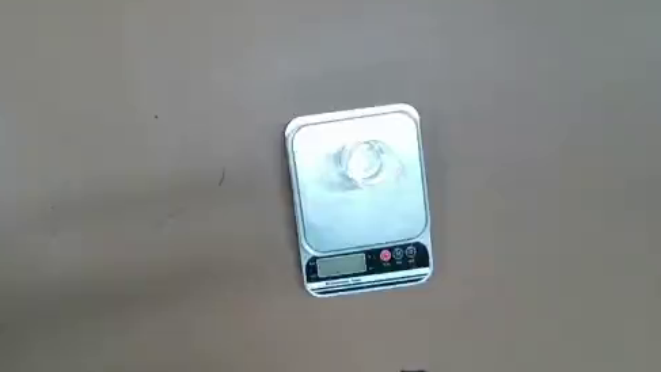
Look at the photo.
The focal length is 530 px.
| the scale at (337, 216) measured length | 8.1 inches |
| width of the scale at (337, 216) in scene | 5.7 inches |
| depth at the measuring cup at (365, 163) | 22.0 inches |
